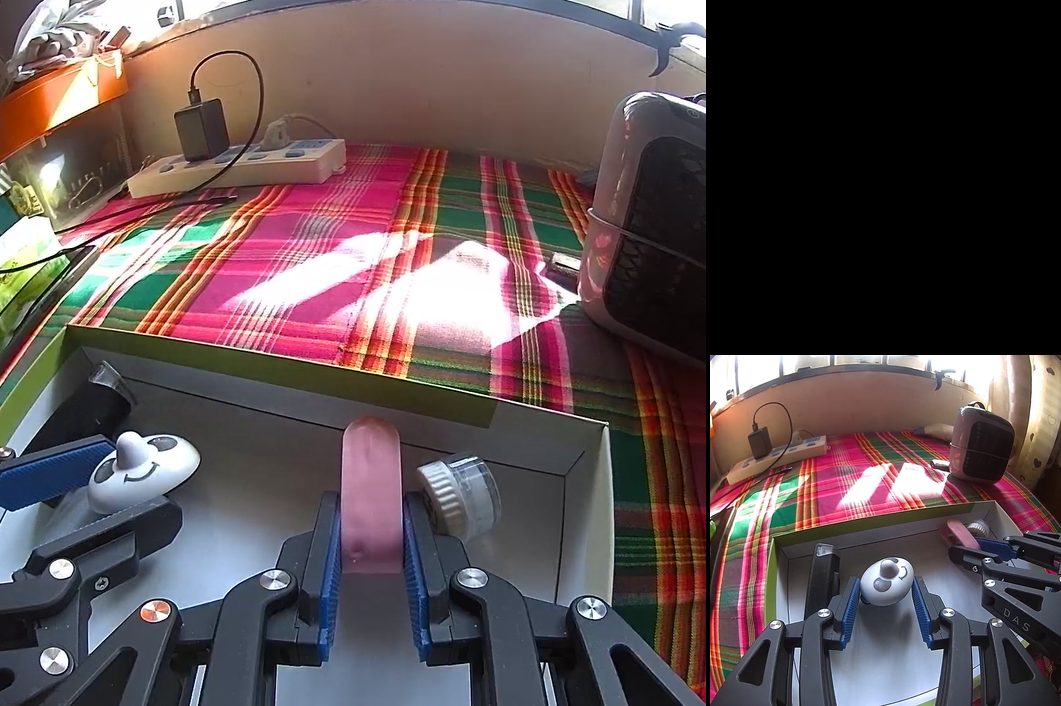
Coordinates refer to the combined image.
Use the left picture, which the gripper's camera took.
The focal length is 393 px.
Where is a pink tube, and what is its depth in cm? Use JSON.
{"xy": [372, 488], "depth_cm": 11.0}
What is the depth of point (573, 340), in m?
0.18
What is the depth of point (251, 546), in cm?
12.3
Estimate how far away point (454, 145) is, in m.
0.37
